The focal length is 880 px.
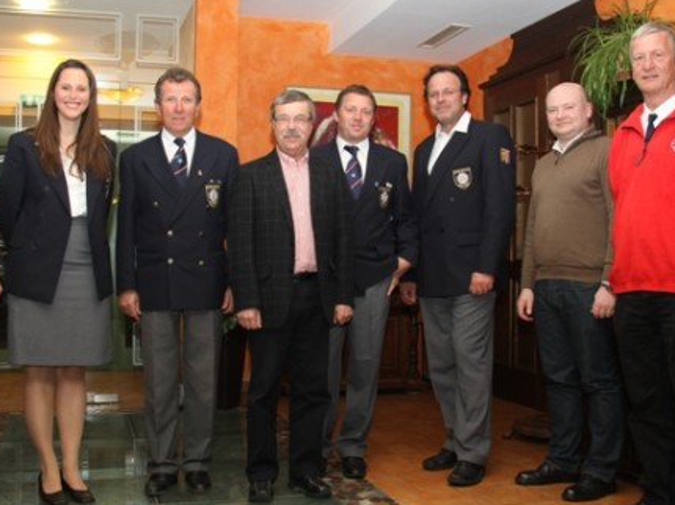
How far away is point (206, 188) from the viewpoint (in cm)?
310

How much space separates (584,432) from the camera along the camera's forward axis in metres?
3.66

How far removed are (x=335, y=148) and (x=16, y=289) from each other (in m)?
1.35

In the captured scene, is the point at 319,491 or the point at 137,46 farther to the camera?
the point at 137,46

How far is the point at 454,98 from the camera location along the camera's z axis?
3486 mm

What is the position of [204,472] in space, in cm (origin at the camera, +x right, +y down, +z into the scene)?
(-49, 81, 324)

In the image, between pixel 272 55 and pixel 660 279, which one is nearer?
pixel 660 279

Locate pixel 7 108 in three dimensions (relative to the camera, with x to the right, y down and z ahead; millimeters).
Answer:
(-2186, -950, 5833)

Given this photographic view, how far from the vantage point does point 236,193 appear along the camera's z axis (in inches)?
120

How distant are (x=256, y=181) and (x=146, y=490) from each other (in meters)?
1.18

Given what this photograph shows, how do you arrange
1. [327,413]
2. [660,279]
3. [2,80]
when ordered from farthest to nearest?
[2,80]
[327,413]
[660,279]

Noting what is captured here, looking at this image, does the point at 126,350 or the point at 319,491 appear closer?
the point at 319,491

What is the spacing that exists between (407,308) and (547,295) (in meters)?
2.59

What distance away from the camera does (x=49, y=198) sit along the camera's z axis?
2871 millimetres

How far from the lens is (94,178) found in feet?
9.67

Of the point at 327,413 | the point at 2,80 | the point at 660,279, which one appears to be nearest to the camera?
the point at 660,279

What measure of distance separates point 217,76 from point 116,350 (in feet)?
6.80

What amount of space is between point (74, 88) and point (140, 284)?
0.70 metres

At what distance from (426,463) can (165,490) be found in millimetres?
1092

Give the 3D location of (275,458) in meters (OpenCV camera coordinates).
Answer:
(-0.22, 0.73, 3.13)

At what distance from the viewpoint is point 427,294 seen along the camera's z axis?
350 cm

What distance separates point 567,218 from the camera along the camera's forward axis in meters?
3.25

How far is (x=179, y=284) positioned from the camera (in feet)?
9.97
